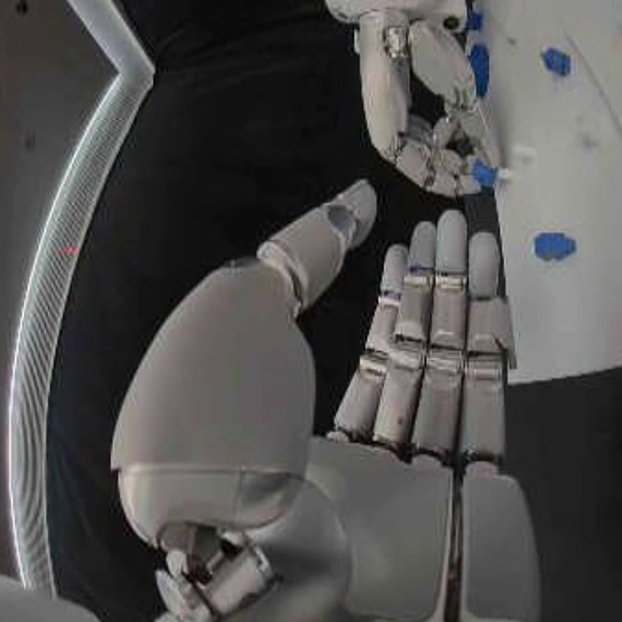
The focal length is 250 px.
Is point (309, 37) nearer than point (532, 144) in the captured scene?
No

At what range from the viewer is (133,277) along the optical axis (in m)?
0.902

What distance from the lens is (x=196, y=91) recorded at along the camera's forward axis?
1.078 m

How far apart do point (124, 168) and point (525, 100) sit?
167.9 centimetres

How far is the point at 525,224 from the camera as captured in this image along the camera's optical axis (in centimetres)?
17.3

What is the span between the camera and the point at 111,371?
0.842 meters

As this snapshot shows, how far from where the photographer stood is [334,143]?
0.769m

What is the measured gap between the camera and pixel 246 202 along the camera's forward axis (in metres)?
0.814

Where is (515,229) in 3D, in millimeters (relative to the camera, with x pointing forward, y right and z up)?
(193, 204, 63)

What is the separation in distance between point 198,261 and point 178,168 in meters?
0.442

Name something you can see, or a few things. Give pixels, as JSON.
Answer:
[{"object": "small blue peg", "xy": [482, 176]}]

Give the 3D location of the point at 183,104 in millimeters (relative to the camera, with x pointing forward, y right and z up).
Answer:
(1084, -707, 891)

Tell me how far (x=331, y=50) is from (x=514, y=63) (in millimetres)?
1064

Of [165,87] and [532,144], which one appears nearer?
[532,144]

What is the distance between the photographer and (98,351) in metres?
0.881

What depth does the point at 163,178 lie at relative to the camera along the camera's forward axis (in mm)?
982

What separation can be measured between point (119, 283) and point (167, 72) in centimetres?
127.4

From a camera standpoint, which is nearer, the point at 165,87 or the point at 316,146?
the point at 316,146
